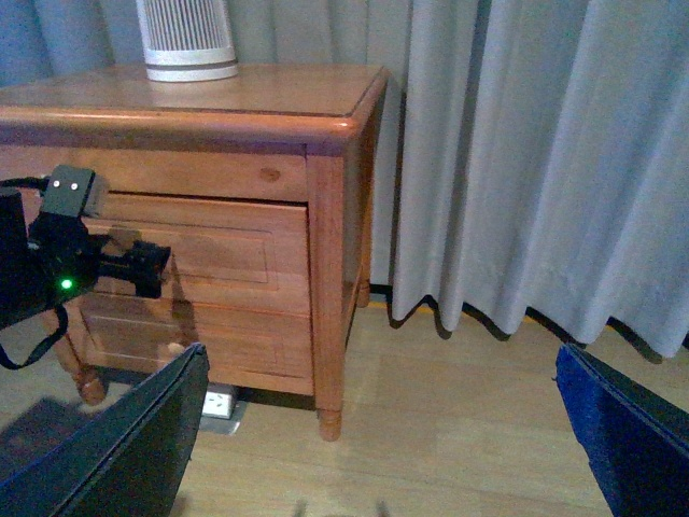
To move the drawer at pixel (240,253) closer to the middle of the picture, which way would it have to go, left or right?
Right
Does a leftward nudge carry the drawer at pixel (240,253) away from the centre or toward the centre of the image?
Away from the centre
